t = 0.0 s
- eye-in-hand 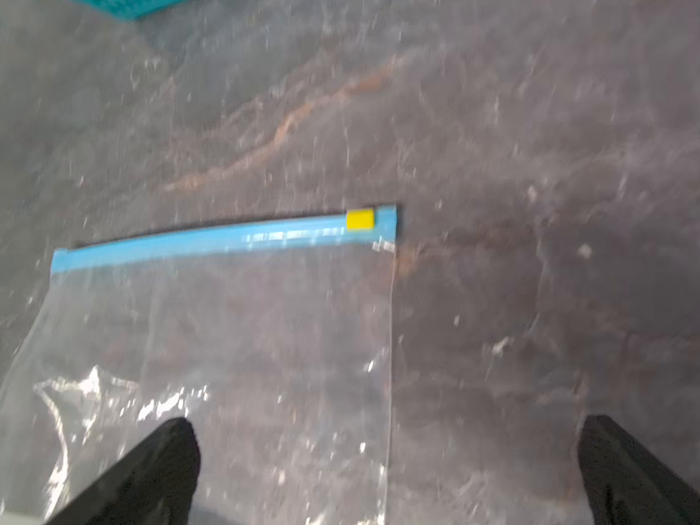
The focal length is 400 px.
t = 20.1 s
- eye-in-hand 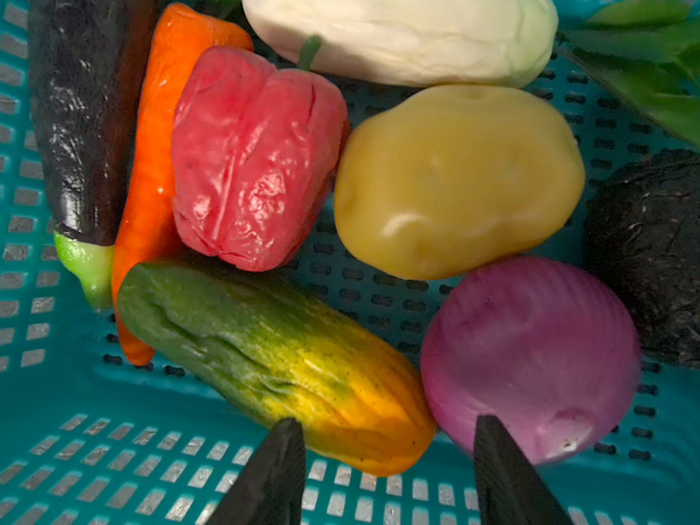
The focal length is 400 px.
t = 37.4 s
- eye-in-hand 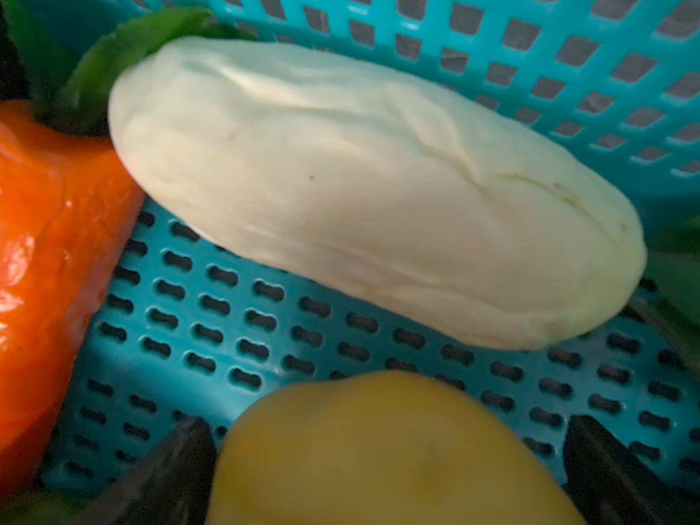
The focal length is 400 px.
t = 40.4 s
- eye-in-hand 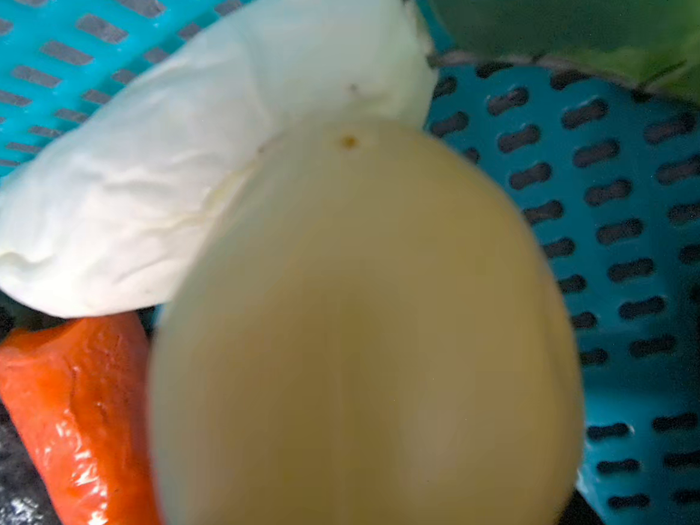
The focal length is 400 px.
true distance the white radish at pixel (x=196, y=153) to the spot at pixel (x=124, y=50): 4.0 cm
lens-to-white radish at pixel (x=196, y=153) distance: 8.2 cm
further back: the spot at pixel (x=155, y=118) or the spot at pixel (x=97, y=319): the spot at pixel (x=97, y=319)
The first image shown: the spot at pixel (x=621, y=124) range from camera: 14.7 cm
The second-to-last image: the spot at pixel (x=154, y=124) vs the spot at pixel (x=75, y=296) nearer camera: the spot at pixel (x=154, y=124)
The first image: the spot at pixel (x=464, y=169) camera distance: 17.8 cm
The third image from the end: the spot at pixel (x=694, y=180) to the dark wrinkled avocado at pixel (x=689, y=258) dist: 2.8 cm
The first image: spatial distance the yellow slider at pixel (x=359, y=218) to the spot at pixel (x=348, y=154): 3.7 cm
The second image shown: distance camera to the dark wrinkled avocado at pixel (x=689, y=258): 13.4 cm
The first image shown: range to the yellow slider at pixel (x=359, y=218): 19.8 cm
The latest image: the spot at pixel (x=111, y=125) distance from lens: 8.8 cm
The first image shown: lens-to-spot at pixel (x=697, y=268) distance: 12.8 cm
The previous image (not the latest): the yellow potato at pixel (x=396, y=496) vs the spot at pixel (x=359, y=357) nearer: the yellow potato at pixel (x=396, y=496)
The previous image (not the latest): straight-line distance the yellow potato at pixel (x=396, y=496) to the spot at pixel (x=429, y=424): 1.3 cm
